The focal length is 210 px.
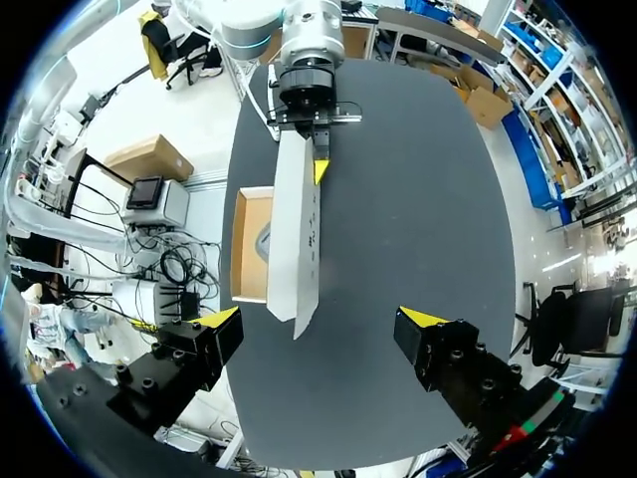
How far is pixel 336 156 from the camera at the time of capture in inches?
16.23

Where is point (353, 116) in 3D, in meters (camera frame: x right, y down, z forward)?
(0.047, -0.178, 0.263)

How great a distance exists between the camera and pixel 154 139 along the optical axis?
2.642 feet

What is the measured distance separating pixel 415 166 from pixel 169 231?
1.243m

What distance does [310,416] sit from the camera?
1.010 ft

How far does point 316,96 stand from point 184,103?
2109 millimetres

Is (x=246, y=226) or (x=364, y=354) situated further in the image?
(x=246, y=226)

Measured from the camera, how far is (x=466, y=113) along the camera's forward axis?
468 mm

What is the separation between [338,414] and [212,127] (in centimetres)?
179.3

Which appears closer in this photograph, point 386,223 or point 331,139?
point 386,223

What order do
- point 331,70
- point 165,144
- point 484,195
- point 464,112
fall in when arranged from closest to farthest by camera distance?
point 331,70
point 484,195
point 464,112
point 165,144

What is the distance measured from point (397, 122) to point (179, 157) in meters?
1.271

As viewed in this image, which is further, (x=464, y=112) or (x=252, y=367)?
(x=464, y=112)

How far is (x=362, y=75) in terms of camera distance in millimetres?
478

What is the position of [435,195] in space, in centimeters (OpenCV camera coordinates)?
(24.9, -9.5, 40.1)

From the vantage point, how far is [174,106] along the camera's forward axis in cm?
139.2

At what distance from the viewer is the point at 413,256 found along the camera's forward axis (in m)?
0.375

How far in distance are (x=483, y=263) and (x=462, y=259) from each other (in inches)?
2.74

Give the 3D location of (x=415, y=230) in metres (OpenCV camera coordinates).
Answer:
(0.187, -0.018, 0.385)

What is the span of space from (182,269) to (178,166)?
2.134 ft

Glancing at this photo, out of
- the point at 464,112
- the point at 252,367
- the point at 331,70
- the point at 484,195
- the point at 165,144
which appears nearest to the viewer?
the point at 331,70

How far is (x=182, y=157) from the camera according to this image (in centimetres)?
107.5

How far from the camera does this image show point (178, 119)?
134.3cm
